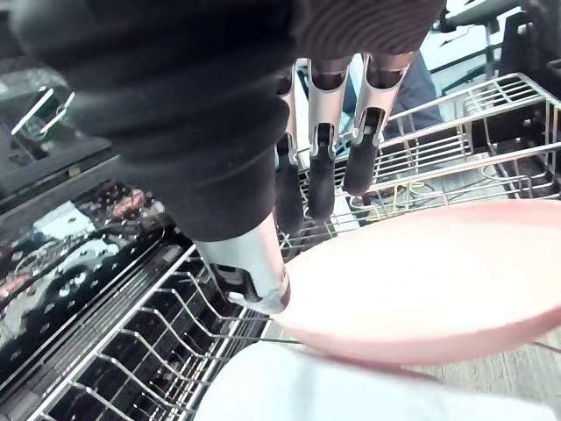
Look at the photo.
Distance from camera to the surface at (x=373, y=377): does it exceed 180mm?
no
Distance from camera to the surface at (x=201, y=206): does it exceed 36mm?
yes
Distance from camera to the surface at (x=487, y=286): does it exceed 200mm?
no
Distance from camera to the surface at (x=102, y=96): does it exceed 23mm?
yes
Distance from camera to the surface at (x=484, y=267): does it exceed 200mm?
no
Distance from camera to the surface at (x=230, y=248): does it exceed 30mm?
yes
